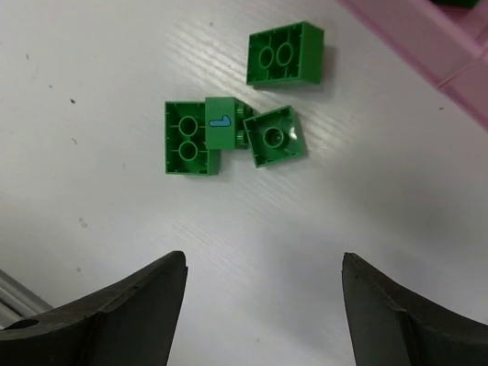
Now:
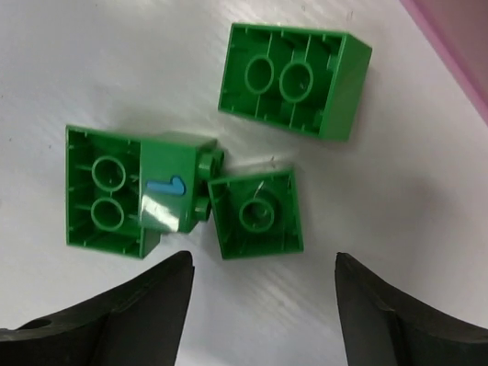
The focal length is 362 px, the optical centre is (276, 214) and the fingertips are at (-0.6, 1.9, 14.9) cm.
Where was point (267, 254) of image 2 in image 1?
[282, 158]
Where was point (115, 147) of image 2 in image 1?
[191, 111]
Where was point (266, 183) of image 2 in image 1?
[276, 116]
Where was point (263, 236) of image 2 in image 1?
[279, 148]
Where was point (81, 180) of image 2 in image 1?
[173, 134]
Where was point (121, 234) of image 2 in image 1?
[196, 161]
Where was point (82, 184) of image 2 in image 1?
[173, 137]
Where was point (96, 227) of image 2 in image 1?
[182, 160]
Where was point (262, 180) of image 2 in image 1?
[274, 114]
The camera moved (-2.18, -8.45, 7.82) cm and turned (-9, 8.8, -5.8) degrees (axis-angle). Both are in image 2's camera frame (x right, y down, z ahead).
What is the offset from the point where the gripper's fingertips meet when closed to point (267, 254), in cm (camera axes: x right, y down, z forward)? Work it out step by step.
Match in image 1: (282, 158)
Lens distortion: small
Corrected for the turn = (282, 158) rotated by (9, -8.8, 5.8) degrees = (234, 95)
Shift in y = 95 - 254 = -159 px
Pixels from centre = 95 - 214 = -119 px
Depth = (focal length * move down - pixels from centre * move ahead) / shift = (362 * (-8.45) - (-119) * 7.82) / (-159) = (-3058.9 - (-930.58)) / (-159) = -2128.32 / (-159) = 13.4 cm
Right of the camera = (x - centre x) * depth / focal length = (267 - 276) * 13.4 / 362 = -0.3 cm
Down from the camera = (y - centre y) * depth / focal length = (254 - 214) * 13.4 / 362 = 1.5 cm
Offset = (right, down, depth) - fingertips = (-0.3, 1.5, 13.4) - (-0.6, 1.9, 14.9) = (0.3, -0.4, -1.5) cm
Would closing now pinch that exact spot? maybe
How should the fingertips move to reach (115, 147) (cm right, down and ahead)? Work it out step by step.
Match in image 1: (191, 111)
Lens distortion: small
Corrected for the turn = (191, 111) rotated by (9, -8.8, 5.8) degrees = (137, 27)
Shift in y = 27 - 147 = -120 px
Pixels from centre = 27 - 214 = -187 px
Depth = (focal length * move down - pixels from centre * move ahead) / shift = (362 * (-8.45) - (-187) * 7.82) / (-120) = (-3058.9 - (-1462.34)) / (-120) = -1596.56 / (-120) = 13.3 cm
Right of the camera = (x - centre x) * depth / focal length = (115 - 276) * 13.3 / 362 = -5.9 cm
Down from the camera = (y - centre y) * depth / focal length = (147 - 214) * 13.3 / 362 = -2.5 cm
Offset = (right, down, depth) - fingertips = (-5.9, -2.5, 13.3) - (-0.6, 1.9, 14.9) = (-5.3, -4.4, -1.6) cm
Would closing now pinch that exact spot? no
